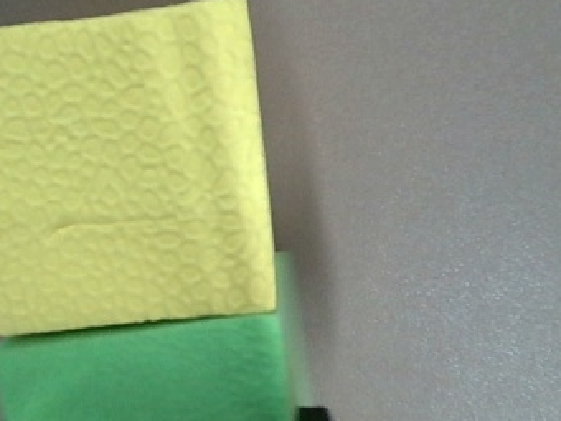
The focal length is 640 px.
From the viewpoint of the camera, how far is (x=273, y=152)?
18.0cm

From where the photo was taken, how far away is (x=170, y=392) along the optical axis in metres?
0.131

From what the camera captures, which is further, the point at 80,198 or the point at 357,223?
the point at 357,223

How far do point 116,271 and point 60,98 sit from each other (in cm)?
3.6

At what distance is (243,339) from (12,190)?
0.182 feet

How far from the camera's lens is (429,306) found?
186 millimetres

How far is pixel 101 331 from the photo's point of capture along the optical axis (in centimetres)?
13.0

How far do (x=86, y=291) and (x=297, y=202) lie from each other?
73mm

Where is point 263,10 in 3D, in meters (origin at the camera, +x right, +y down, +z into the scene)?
(-0.005, -0.055, 0.174)

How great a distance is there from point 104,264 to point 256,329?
33mm

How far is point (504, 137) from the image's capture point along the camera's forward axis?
0.179 m

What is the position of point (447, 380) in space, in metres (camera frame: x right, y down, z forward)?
(0.047, 0.049, 0.189)

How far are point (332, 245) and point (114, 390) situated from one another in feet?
0.254

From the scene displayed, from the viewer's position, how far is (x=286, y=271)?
0.183m

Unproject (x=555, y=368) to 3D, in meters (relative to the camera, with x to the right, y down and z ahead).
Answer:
(0.077, 0.045, 0.189)

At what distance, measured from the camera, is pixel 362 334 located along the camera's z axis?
187 millimetres

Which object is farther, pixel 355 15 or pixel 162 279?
pixel 355 15

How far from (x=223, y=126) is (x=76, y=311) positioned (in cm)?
4.8

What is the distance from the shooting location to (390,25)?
0.175 meters

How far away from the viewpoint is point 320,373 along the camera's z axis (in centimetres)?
18.9

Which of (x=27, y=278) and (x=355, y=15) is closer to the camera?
(x=27, y=278)
